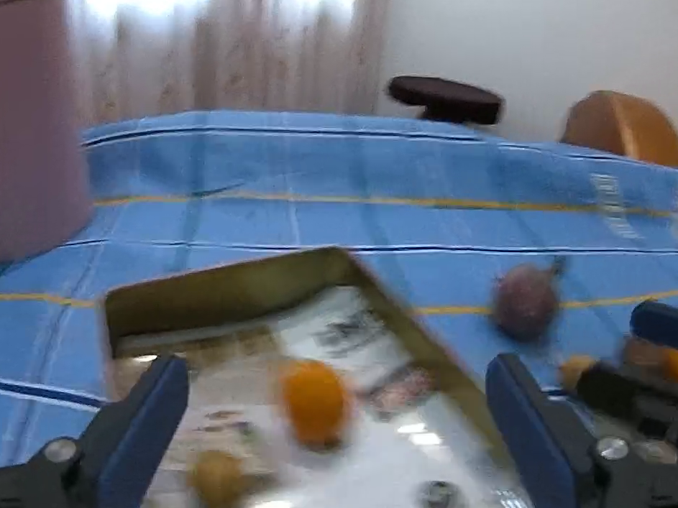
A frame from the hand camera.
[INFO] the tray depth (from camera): 0.24 meters
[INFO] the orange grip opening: 0.03 meters
